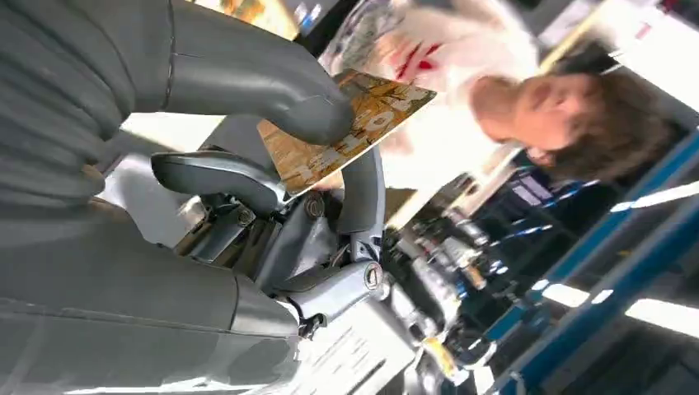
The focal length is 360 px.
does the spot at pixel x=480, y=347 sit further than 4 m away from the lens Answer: No
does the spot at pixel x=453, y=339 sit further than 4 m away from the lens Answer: No
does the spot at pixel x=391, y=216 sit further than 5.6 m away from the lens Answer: No
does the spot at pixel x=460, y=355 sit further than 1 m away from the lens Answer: Yes
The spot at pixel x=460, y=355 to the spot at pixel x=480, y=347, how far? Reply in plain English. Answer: The straight-line distance between the spot at pixel x=460, y=355 and the spot at pixel x=480, y=347 is 11.4 cm.
